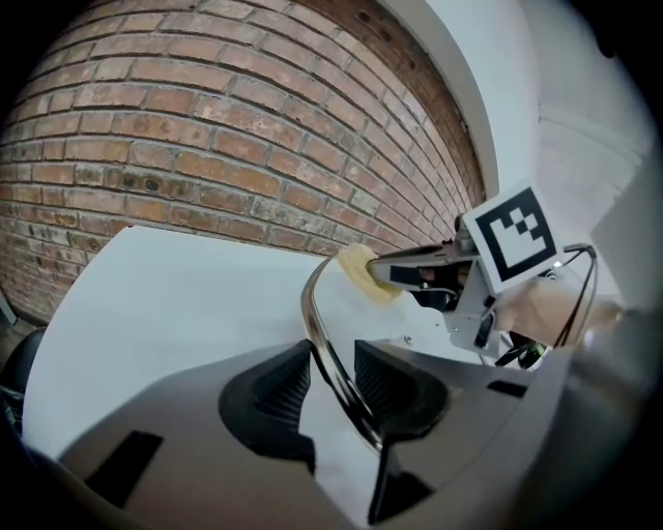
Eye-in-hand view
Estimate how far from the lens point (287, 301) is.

0.205 m

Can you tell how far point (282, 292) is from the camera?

0.214 m

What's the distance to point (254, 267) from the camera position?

0.229 m

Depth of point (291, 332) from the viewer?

0.167 m

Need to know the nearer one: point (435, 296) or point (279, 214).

point (435, 296)

